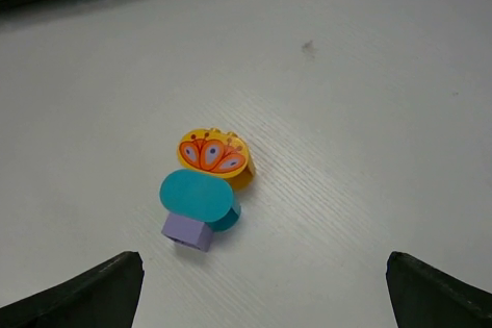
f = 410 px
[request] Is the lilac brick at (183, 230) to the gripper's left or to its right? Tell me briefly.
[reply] I'm going with left.
